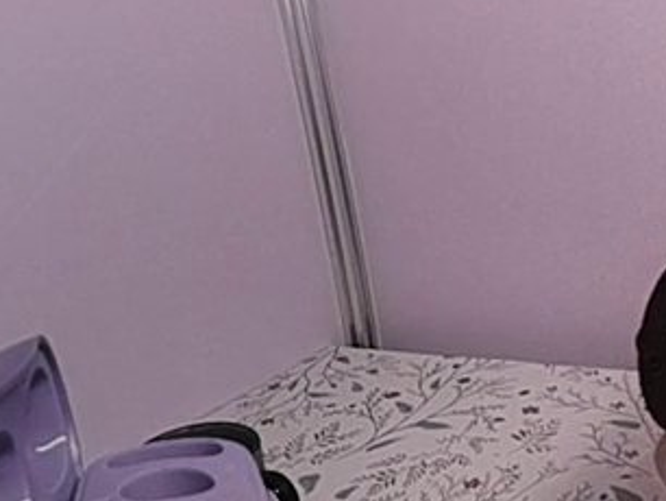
How far away from the viewer does the spot at <527, 66> sit? Round it.
72cm
Who's closer to the camera, the spot at <543, 345> or the spot at <75, 110>?
the spot at <75, 110>
Given the spot at <580, 334> and the spot at <307, 136>, return the one closer to the camera.
the spot at <580, 334>
Let me know the depth of the spot at <301, 255>. Round it.
88cm
